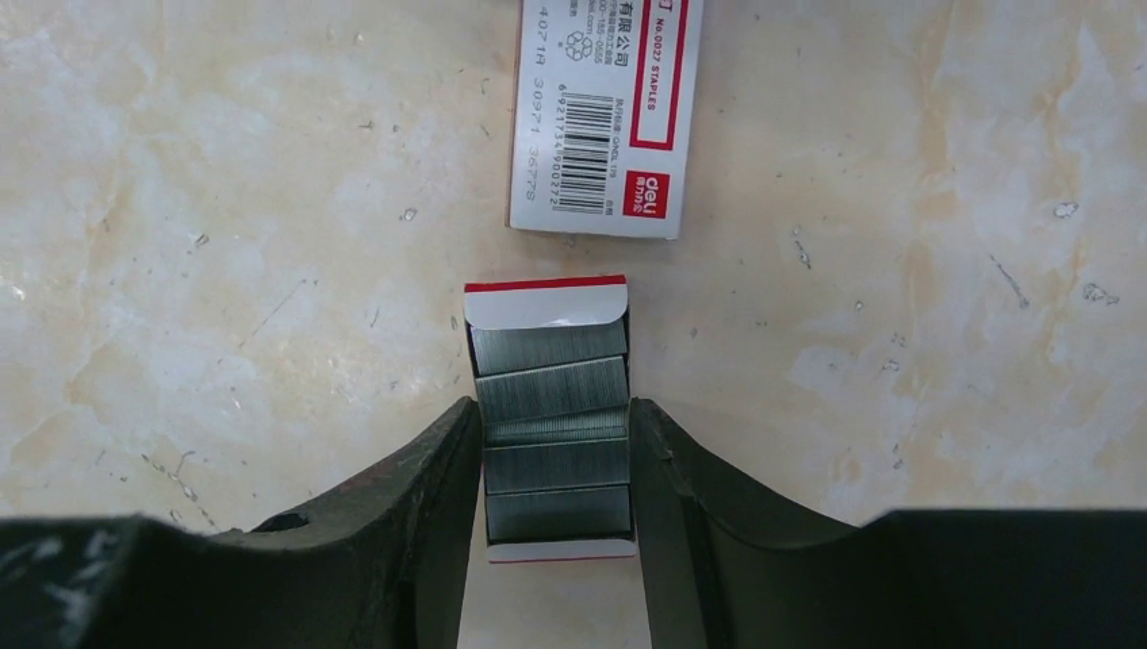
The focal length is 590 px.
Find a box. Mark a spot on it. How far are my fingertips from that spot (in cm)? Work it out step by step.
Where the fingertips would meet: pixel (558, 409), depth ≈ 14.9 cm
Box: pixel (607, 54), depth ≈ 12.5 cm
Forward = object depth − fingertip depth = 12.5 − 14.9 = -2.4 cm
Right of the fingertips ≈ 1.1 cm
Down from the fingertips ≈ -7.9 cm
Straight-line distance = √(forward² + right² + down²) = √((-2.4)² + 1.1² + (-7.9)²) = 8.3 cm
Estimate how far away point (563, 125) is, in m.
0.13
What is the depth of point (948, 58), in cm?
14.0
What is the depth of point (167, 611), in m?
0.04
